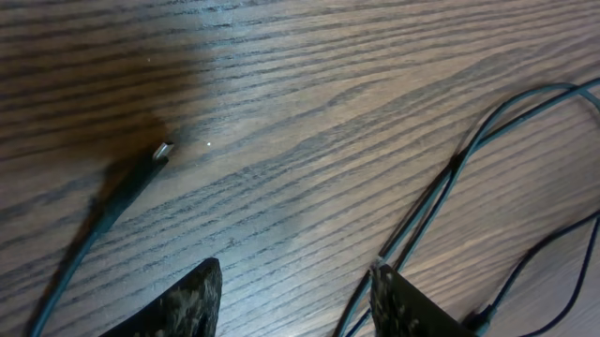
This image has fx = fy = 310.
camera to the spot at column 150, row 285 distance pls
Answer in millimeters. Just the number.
128
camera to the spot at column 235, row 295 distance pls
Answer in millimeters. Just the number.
146
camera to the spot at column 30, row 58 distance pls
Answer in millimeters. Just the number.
91
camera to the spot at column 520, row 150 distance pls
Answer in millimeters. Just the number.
196
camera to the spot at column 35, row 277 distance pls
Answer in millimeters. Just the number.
111
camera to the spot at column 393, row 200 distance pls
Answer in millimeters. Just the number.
166
